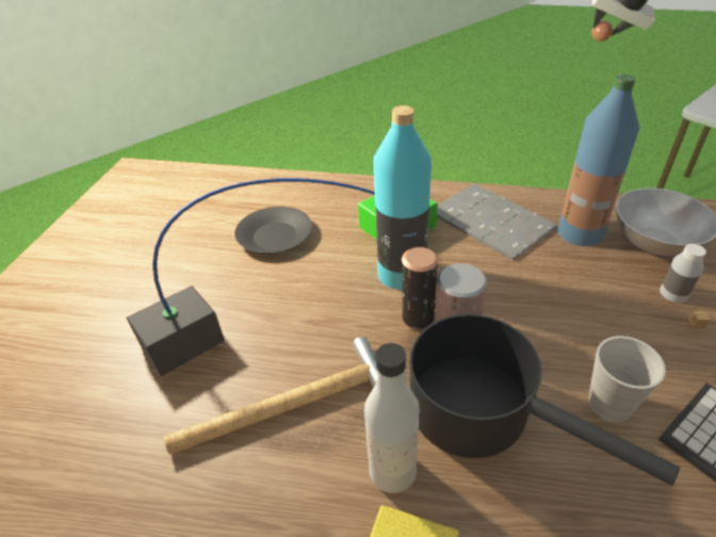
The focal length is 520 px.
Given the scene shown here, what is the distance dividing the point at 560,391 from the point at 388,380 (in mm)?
347

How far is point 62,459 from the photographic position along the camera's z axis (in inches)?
27.80

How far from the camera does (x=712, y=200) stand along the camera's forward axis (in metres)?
1.055

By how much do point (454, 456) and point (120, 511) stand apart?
41.2cm

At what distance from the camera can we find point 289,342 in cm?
83.1

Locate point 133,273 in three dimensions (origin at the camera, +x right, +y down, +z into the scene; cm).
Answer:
(-40.4, 0.8, 97.7)

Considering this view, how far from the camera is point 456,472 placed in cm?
65.1

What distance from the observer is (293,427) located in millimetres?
717

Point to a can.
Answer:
(419, 288)

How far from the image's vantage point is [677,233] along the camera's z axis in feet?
3.180

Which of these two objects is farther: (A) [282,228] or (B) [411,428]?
(A) [282,228]

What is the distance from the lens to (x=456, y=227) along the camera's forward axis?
1.025 m

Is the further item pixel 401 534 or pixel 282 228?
pixel 282 228

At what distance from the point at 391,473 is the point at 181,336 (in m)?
0.370

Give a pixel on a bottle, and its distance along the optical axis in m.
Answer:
(600, 165), 0.853 m

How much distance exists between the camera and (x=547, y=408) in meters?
0.600

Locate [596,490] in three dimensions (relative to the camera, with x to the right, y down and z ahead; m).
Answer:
(0.294, 0.275, 0.620)

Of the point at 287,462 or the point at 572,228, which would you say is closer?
the point at 287,462

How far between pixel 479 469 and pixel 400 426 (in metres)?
0.179
